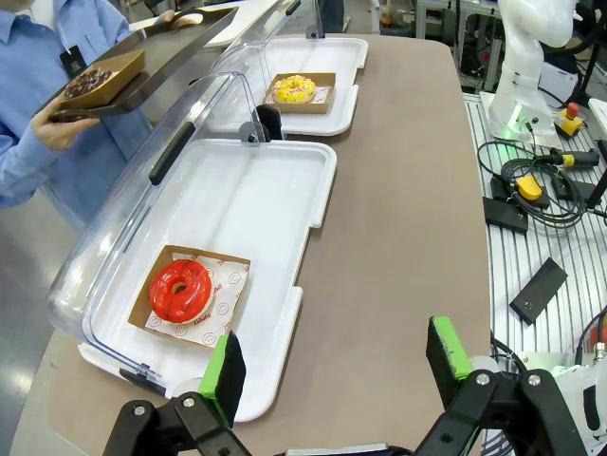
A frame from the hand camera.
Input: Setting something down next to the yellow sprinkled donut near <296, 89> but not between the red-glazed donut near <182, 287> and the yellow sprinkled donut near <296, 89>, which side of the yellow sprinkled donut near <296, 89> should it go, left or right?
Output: right
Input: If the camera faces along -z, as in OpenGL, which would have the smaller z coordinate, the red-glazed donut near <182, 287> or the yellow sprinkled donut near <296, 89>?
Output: the yellow sprinkled donut
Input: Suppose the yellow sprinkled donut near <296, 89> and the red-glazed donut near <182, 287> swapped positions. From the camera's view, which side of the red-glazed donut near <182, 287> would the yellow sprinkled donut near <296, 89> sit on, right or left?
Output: left
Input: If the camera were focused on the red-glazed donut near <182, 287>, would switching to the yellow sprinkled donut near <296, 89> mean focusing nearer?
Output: no
